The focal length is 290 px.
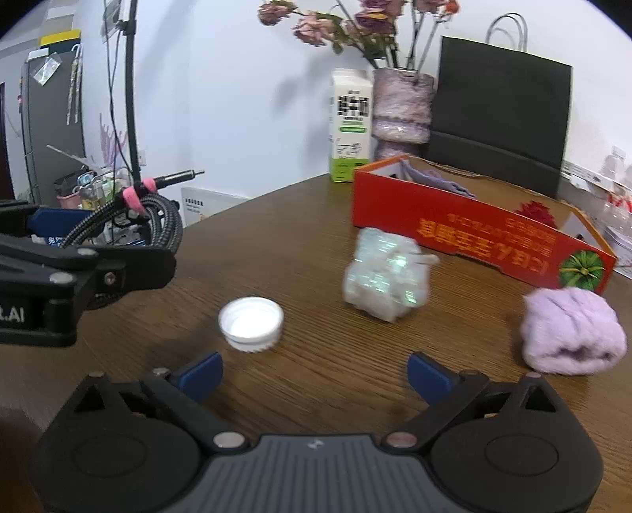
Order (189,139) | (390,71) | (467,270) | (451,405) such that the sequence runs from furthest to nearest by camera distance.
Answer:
(189,139), (390,71), (467,270), (451,405)

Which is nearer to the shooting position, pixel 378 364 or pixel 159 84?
pixel 378 364

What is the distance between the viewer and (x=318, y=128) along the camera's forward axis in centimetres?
68.1

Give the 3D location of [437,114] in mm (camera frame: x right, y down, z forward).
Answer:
(215, -305, 431)

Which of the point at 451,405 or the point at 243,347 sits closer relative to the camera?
the point at 451,405

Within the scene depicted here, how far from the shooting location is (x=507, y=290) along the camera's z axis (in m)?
0.250

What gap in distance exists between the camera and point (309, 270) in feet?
0.889

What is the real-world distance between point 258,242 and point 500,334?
0.256 metres

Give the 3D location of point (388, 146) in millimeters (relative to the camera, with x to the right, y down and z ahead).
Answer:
(134, -264, 511)

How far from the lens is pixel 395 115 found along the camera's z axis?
1.497 ft

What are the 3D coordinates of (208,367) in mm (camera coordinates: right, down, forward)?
(-44, 34, 110)

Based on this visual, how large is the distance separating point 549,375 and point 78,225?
336 mm

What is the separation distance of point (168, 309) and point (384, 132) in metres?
0.472

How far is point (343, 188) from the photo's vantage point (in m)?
0.508

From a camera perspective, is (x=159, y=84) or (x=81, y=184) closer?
(x=159, y=84)

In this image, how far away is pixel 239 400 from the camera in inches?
6.02

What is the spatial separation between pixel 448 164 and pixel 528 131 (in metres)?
0.169

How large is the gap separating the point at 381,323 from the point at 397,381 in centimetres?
5.3

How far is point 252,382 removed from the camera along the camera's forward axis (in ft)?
0.538

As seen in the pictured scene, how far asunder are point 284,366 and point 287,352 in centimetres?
1.2

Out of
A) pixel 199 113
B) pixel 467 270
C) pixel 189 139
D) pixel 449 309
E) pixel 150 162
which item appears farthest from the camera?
pixel 150 162

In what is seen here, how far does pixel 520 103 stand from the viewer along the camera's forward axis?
1.093 ft

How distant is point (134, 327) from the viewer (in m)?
0.195
